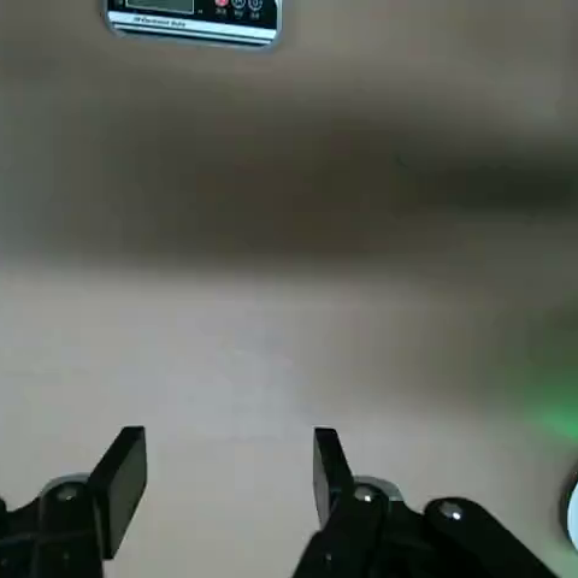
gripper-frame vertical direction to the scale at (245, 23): Up.
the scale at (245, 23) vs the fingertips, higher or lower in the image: Higher.
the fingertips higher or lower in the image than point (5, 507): Higher.
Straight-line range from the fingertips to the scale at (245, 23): 37.4 centimetres.
